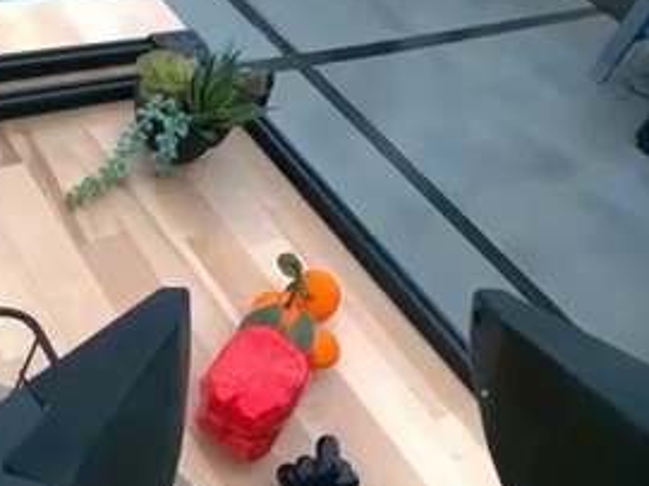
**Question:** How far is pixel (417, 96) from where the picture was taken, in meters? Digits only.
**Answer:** 2.749

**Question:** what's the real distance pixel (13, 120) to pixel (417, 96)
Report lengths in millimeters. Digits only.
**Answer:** 2166

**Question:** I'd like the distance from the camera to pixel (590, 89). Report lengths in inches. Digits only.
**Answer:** 129.6

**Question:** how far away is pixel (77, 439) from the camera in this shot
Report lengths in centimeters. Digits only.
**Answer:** 6.2

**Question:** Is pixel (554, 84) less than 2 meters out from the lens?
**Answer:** No

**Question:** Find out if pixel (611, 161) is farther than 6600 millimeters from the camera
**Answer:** No

